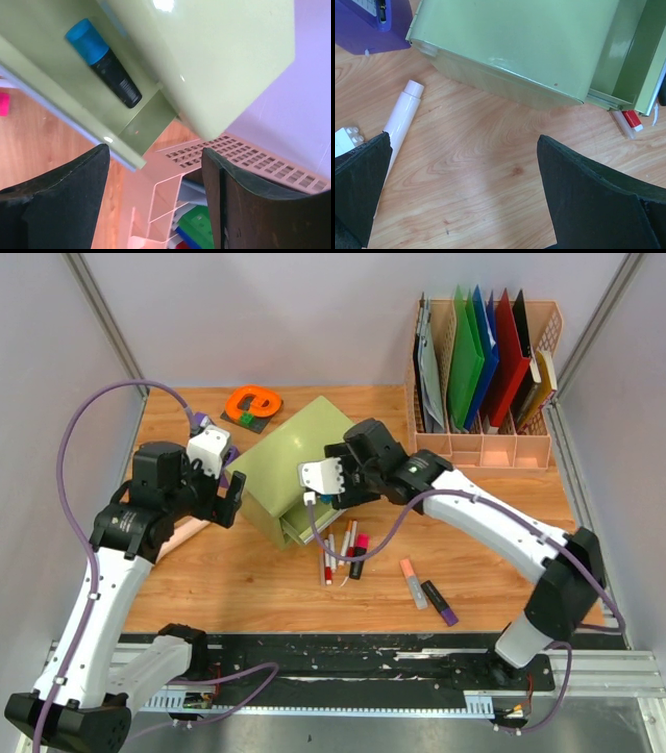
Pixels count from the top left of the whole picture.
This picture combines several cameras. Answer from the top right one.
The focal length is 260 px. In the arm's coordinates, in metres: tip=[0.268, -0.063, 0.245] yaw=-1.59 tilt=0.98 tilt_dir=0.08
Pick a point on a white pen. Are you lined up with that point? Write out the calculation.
White pen: at (403, 115)
Where the gripper would land if it went straight down: (485, 133)
Gap right in the picture ≈ -0.116 m
Gap up in the picture ≈ 0.024 m
Picture right, in the arm's axes = (cos(yaw), sin(yaw)) = (cos(-1.59), sin(-1.59)) = (-0.019, -1.000)
Picture up, in the arm's axes = (-sin(yaw), cos(yaw)) = (1.000, -0.019)
Move = gap right × picture right + gap up × picture up = -0.116 × (-0.019, -1.000) + 0.024 × (1.000, -0.019) = (0.026, 0.116) m
Target = tip + move = (0.268, -0.063) + (0.026, 0.116) = (0.294, 0.053) m
Length of the move = √(0.026² + 0.116²) = 0.119 m
Lined up (within 0.02 m)? 0.119 ≥ 0.02, so no
